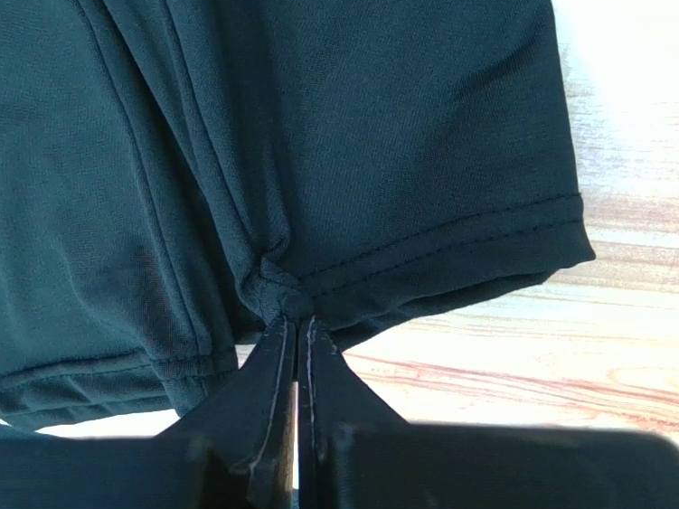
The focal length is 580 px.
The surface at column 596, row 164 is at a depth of 0.154 m.
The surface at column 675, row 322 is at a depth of 0.168 m.
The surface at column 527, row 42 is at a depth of 0.144 m.
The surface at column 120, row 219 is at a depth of 0.186 m.
